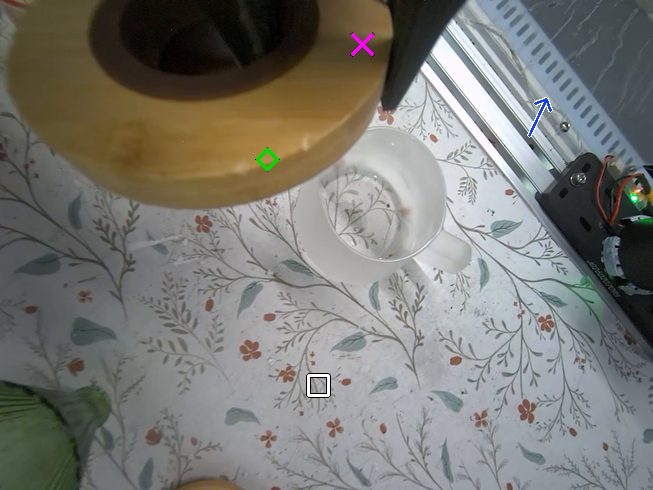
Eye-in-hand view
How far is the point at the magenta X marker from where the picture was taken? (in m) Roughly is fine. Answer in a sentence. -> Its depth is about 0.07m.
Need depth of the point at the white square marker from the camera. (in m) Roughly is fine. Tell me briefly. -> About 0.23m from the camera.
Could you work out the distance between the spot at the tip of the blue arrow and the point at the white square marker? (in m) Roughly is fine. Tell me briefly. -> Estimated: 0.33m.
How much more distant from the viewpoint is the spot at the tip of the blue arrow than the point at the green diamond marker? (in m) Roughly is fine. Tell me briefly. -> Roughly 0.22m.
